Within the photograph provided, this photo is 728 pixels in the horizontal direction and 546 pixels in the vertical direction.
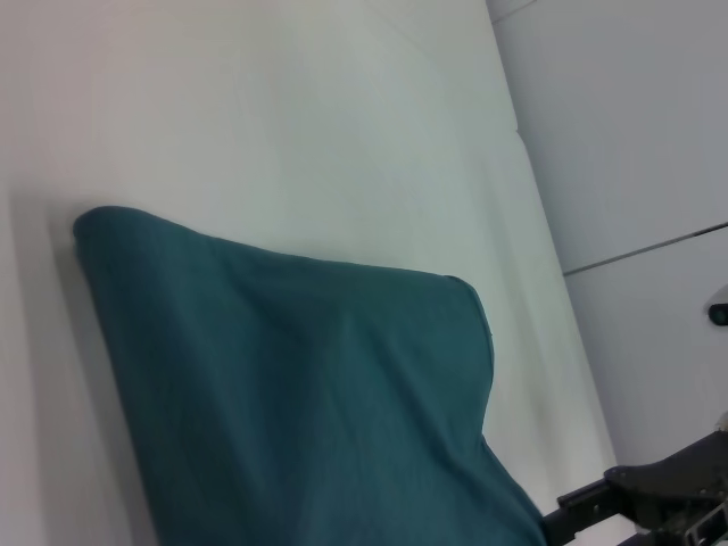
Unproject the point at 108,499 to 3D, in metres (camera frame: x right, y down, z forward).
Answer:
(-0.083, 0.075, 0.235)

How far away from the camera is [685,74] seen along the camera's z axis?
2.877ft

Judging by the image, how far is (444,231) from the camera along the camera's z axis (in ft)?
1.93

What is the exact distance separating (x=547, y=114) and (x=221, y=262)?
76.1 cm

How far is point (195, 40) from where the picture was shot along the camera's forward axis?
361 mm

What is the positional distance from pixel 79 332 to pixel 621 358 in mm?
788

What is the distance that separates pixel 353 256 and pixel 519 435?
0.25m

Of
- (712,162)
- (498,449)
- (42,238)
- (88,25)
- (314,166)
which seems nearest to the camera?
(42,238)

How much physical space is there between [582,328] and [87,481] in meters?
0.80

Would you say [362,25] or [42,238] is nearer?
[42,238]

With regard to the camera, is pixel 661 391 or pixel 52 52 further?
pixel 661 391

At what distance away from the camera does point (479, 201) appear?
0.69 meters

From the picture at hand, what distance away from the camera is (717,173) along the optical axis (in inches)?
33.49

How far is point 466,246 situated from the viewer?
2.047 ft

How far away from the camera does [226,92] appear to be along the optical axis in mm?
371

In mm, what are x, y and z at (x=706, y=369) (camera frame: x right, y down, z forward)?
(423, 110, 844)

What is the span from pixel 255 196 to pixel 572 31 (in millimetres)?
748

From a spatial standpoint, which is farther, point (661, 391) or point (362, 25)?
point (661, 391)

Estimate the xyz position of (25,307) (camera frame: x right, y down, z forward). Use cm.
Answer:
(-10.9, 1.0, 23.2)

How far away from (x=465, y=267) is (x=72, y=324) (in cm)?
40.9

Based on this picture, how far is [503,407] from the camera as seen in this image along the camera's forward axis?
1.883ft

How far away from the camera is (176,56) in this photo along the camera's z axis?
344mm

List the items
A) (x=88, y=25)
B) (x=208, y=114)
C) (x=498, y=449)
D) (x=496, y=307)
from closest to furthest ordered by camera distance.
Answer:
(x=88, y=25) → (x=208, y=114) → (x=498, y=449) → (x=496, y=307)
